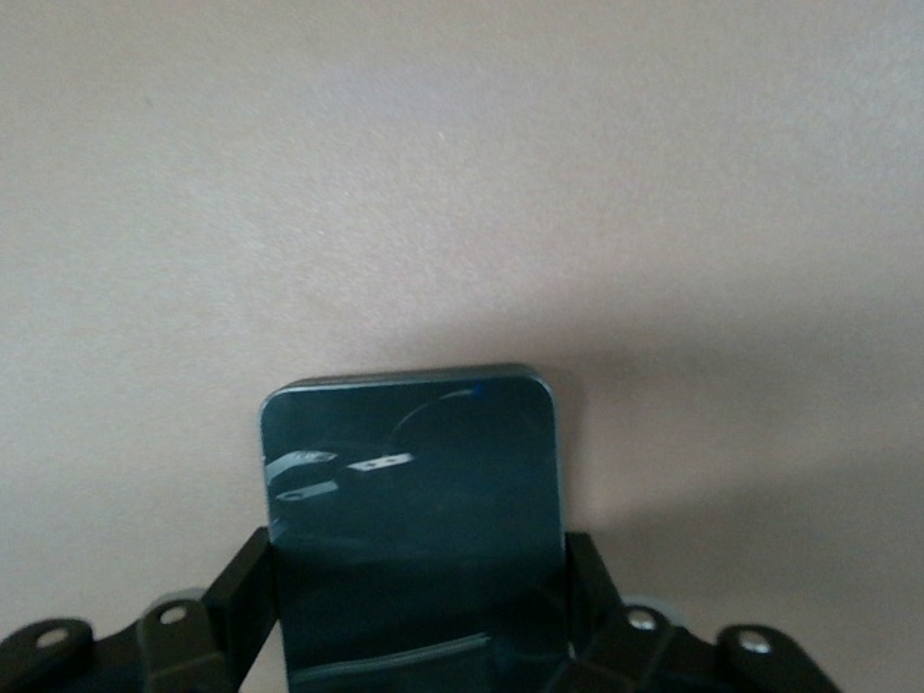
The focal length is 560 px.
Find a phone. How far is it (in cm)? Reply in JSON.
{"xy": [419, 533], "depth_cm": 13.7}
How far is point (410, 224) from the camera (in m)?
0.15
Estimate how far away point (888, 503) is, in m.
0.14
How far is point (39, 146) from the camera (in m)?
0.16
